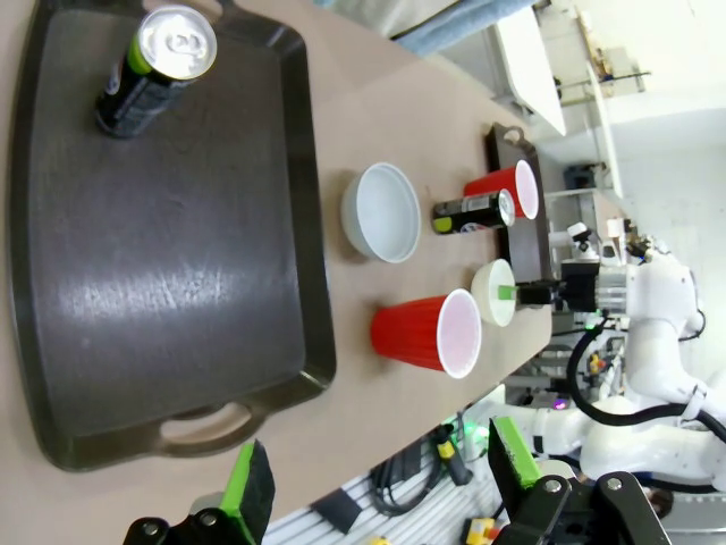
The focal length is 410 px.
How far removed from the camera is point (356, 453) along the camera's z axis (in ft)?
1.557

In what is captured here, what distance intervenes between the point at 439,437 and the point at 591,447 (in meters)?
0.347

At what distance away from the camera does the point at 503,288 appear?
0.671 meters

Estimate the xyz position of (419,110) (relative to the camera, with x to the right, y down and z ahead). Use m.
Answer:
(0.099, -0.264, 0.595)

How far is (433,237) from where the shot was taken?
0.610 metres

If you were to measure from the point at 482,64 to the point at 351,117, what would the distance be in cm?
76.8

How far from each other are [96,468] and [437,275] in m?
0.514

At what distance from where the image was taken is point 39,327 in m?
0.230

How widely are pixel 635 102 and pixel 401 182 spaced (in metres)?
3.884

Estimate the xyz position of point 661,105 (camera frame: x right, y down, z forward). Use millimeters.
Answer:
(2809, -1610, 2765)

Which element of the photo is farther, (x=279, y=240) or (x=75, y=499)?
(x=279, y=240)

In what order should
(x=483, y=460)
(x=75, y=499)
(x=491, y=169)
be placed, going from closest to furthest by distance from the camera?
(x=75, y=499), (x=491, y=169), (x=483, y=460)

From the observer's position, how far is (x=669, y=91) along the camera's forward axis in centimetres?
270.1

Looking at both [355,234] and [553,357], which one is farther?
[553,357]

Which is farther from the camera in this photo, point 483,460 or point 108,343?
point 483,460

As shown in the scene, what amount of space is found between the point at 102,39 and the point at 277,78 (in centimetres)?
19.4

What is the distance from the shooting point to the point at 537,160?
0.895m

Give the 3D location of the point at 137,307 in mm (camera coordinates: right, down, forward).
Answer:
(-170, 20, 292)

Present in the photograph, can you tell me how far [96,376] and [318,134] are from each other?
0.336m

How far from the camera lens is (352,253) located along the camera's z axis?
18.91 inches

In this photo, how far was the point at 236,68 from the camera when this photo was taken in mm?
365

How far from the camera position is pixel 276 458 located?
1.261 ft

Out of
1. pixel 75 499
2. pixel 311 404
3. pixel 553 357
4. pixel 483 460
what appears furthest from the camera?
pixel 553 357
